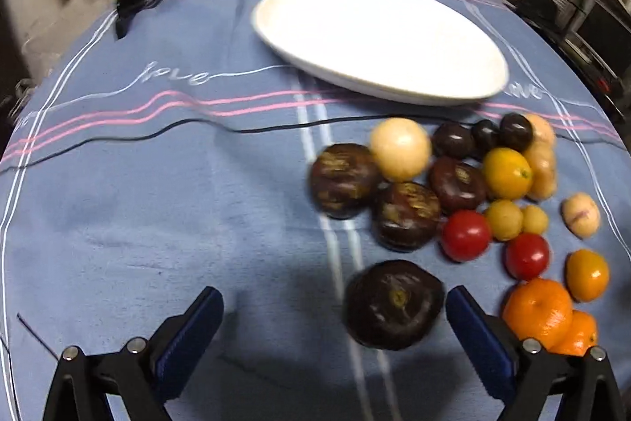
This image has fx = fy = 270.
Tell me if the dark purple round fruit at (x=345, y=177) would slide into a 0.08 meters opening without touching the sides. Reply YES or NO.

YES

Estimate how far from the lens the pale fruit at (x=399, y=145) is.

Around 15.0 centimeters

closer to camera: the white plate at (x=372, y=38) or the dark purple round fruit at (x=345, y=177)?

The dark purple round fruit

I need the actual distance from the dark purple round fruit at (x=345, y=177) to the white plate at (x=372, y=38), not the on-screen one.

Around 18.9 centimeters

